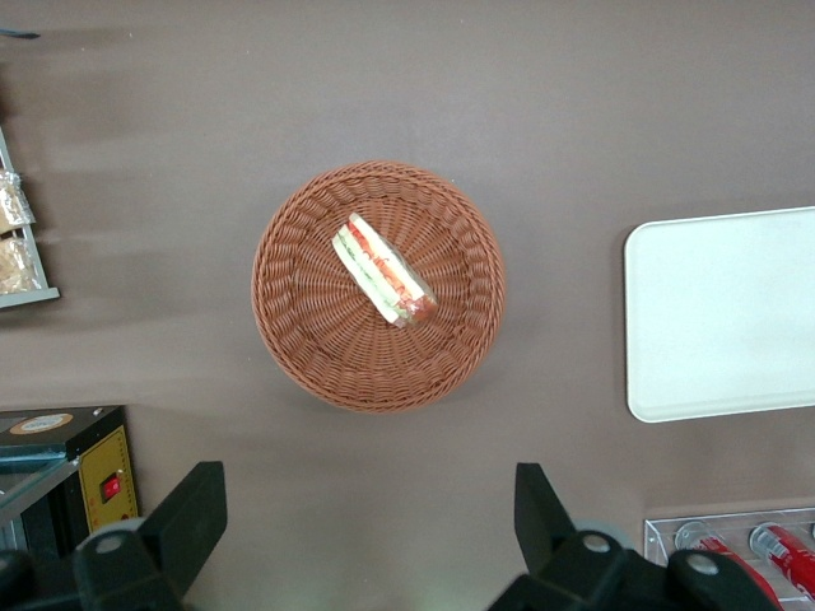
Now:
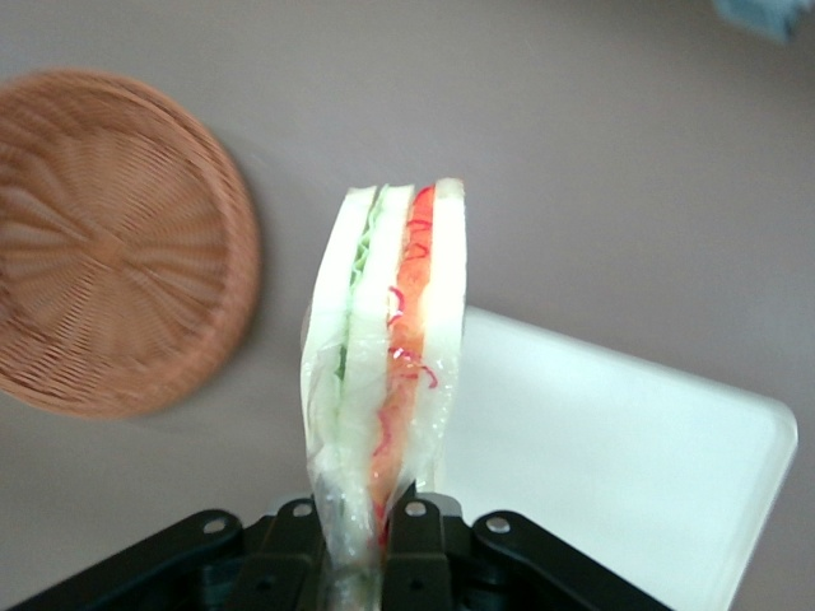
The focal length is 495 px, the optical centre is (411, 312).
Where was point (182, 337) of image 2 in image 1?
[453, 328]
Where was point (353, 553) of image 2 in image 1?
moved
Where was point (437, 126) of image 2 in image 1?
[572, 103]
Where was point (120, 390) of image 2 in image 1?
[432, 379]
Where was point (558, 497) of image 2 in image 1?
[752, 333]
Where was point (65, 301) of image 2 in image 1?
[362, 336]
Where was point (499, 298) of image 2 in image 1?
[660, 208]
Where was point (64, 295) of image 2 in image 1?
[360, 333]
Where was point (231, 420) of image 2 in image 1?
[501, 373]
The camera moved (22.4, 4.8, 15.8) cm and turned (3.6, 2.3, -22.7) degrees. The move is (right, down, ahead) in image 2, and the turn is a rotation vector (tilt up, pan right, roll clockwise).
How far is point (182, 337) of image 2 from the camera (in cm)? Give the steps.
Match in image 1: (453, 328)
Lens distortion: small
Corrected for the turn = (453, 328) rotated by (-3.6, -2.3, 22.7) degrees = (418, 370)
Disparity in x = 418 - 182 = 236 px
Pixels from centre = 418 - 411 = 7 px
Depth = (focal length * move right - pixels from centre * move ahead) / disparity = (495 * 22.4 - 7 * 15.8) / 236 = (11088 - 110.6) / 236 = 10977.4 / 236 = 46.5 cm
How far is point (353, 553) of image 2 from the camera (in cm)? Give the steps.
Match in image 1: it moved, so can't triangulate
Depth: about 11.5 cm
